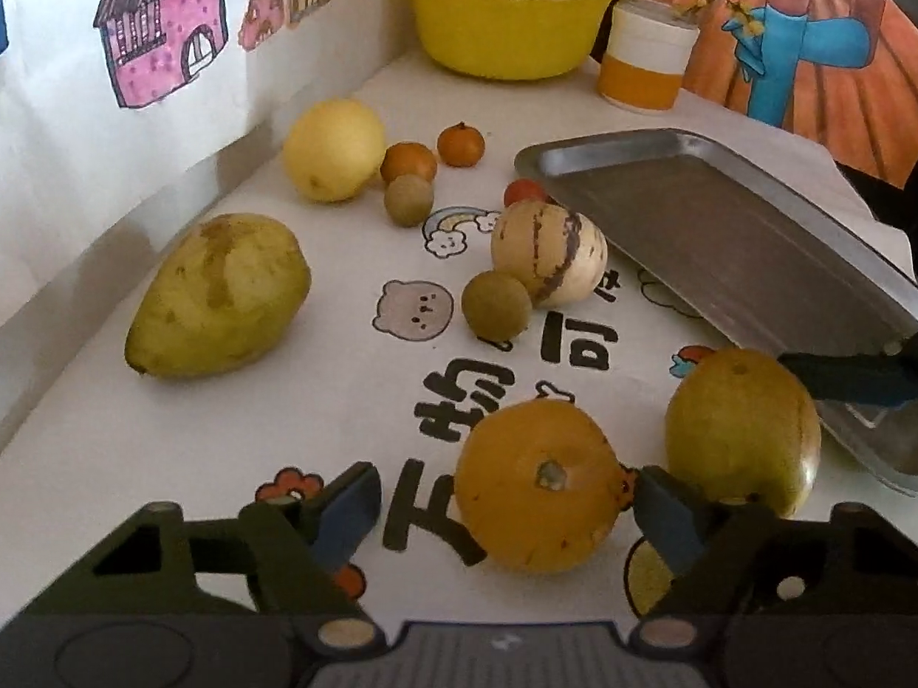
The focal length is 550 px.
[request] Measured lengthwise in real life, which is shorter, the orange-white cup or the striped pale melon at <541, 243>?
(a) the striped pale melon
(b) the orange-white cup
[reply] (a)
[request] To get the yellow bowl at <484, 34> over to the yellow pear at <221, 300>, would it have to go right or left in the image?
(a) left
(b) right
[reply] (a)
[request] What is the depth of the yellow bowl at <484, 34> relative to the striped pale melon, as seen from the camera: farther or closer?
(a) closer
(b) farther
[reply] (b)
